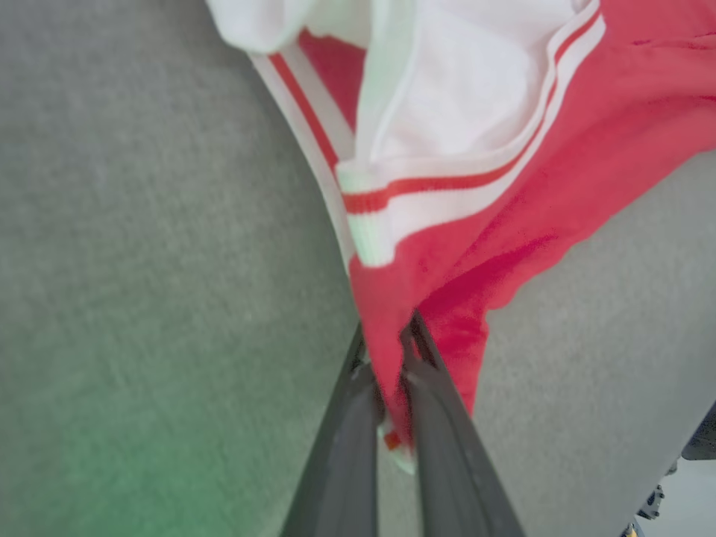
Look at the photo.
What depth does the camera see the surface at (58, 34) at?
Roughly 11.8 cm

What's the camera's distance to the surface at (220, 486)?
Roughly 11.8 cm

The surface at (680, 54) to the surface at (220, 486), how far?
Roughly 36.6 cm

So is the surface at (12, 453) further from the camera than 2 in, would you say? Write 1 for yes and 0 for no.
1

